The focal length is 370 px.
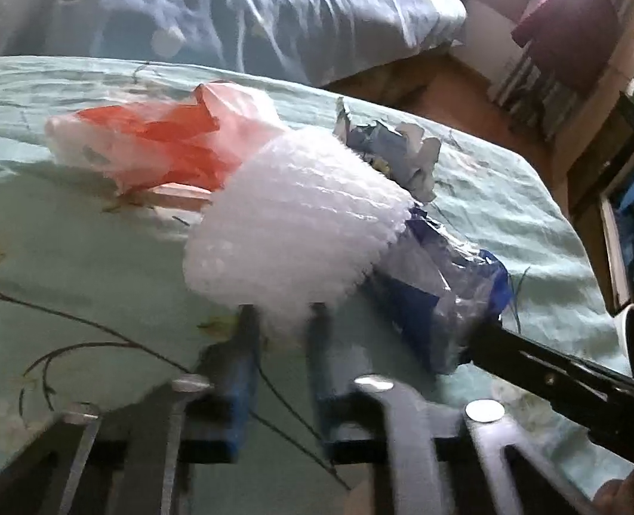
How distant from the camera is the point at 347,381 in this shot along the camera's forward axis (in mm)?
80

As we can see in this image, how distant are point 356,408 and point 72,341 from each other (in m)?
0.104

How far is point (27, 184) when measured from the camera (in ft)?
0.453

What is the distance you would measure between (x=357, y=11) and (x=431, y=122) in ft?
1.314

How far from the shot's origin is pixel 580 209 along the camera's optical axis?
109.9 centimetres

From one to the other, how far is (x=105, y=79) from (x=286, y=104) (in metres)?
0.132

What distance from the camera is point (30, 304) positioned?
0.365 feet

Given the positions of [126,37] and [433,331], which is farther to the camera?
[126,37]

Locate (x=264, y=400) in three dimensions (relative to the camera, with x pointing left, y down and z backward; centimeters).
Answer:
(1.8, 5.3, -12.8)

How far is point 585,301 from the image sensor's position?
237mm

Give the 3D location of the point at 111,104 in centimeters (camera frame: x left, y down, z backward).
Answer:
(12.7, -9.4, -19.0)

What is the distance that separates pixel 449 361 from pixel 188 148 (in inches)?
5.46

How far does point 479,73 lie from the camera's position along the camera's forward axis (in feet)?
7.081

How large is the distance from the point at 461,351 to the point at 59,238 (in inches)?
6.92

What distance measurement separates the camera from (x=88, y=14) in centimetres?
22.9

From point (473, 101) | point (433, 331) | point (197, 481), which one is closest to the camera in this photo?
point (197, 481)

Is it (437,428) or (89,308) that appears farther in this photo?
(89,308)

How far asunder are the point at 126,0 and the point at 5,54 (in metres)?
0.163

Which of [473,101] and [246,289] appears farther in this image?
[473,101]

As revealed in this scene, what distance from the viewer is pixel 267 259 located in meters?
0.107

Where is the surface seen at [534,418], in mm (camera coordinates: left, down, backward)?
(-118, 89, -160)

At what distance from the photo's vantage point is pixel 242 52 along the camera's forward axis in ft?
1.251

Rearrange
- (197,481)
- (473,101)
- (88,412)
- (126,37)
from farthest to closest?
(473,101), (126,37), (197,481), (88,412)
